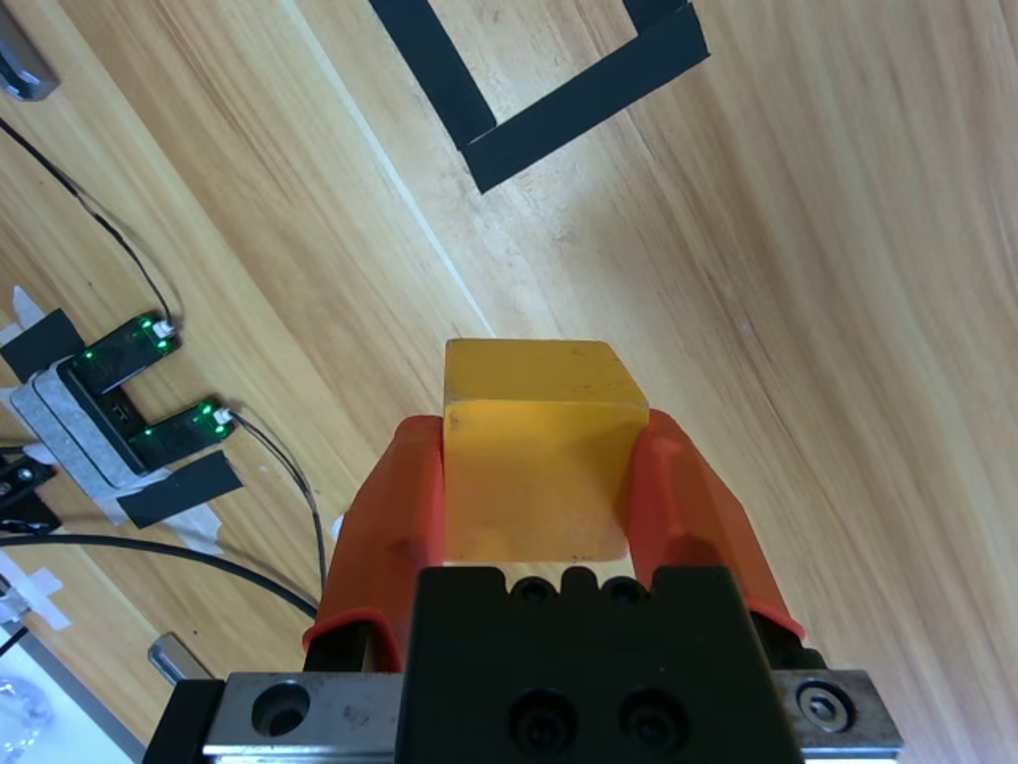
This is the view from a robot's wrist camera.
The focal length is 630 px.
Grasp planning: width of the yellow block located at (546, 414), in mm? Around 39 mm.
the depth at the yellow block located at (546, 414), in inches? Around 4.9 in.
